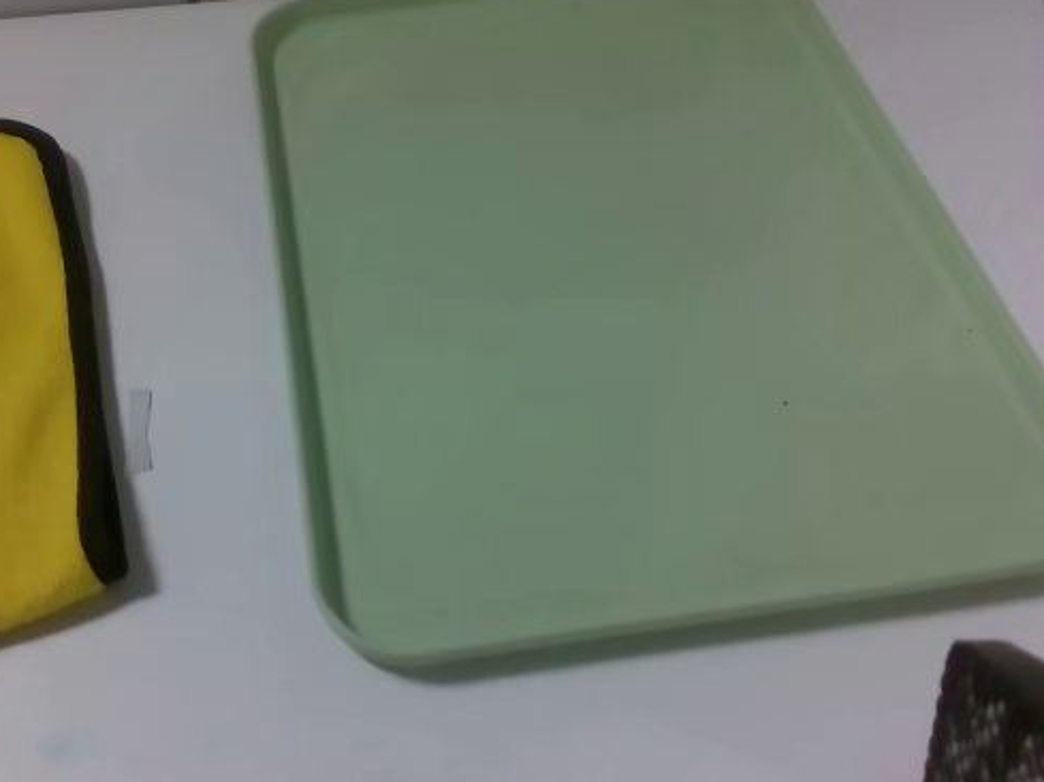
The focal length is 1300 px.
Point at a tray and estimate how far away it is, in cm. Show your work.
Pixel: (658, 355)
Endpoints: (293, 341), (966, 247)
Size in pixels = sqrt((966 - 293)**2 + (341 - 247)**2) = 680 px
Real size ~ 26.6 cm
Depth = focal length * real size / size in pixels = 1300 * 26.6 / 680 = 50.9 cm
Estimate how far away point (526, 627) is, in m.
0.422
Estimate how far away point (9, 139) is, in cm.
57.3
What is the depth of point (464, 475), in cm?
46.2
